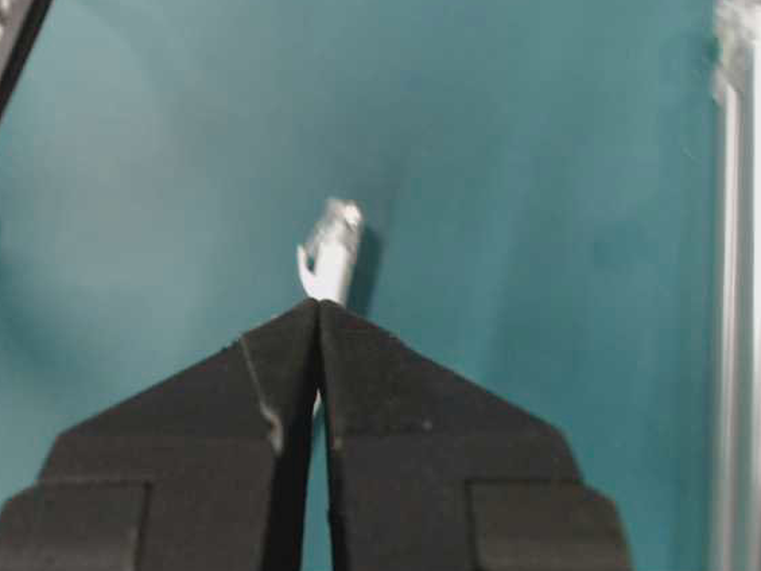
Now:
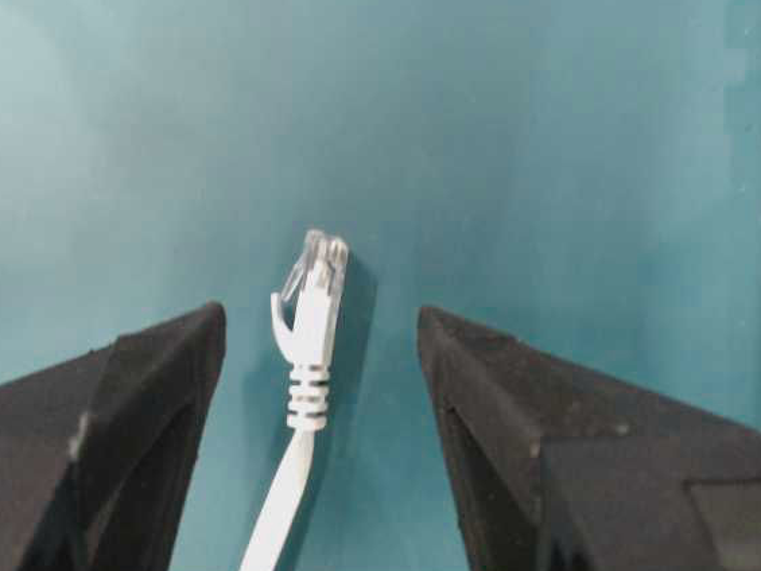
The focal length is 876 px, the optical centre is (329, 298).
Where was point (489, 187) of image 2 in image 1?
[471, 172]
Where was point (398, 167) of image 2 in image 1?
[400, 155]
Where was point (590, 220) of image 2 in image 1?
[549, 199]
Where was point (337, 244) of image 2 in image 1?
[351, 208]
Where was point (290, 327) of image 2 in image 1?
[313, 273]
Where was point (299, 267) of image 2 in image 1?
[320, 226]
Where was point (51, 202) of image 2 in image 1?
[127, 174]
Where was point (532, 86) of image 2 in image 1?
[506, 98]
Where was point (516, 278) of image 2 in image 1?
[490, 241]
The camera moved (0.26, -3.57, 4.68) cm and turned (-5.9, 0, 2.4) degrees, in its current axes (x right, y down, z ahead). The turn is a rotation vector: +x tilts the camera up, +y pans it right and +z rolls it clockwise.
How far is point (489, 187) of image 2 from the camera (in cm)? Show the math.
Same point in image 1: (471, 172)
Lens distortion: small
With the camera's turn undone = (471, 172) rotated by (5.9, 0, -2.4) degrees = (467, 72)
Disparity in y = 72 - 187 = -115 px
Pixels from centre = 72 - 298 = -226 px
Depth = (focal length × move down - pixels from centre × move ahead) / disparity = (876 × (-3.57) - (-226) × 4.68) / (-115) = (-3127.32 - (-1057.68)) / (-115) = -2069.64 / (-115) = 18.0 cm
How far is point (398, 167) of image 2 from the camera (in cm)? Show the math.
Same point in image 1: (400, 155)
Lens distortion: small
With the camera's turn undone = (400, 155) rotated by (5.9, 0, -2.4) degrees = (394, 58)
Disparity in y = 58 - 167 = -109 px
Pixels from centre = 58 - 298 = -240 px
Depth = (focal length × move down - pixels from centre × move ahead) / disparity = (876 × (-3.57) - (-240) × 4.68) / (-109) = (-3127.32 - (-1123.2)) / (-109) = -2004.12 / (-109) = 18.4 cm
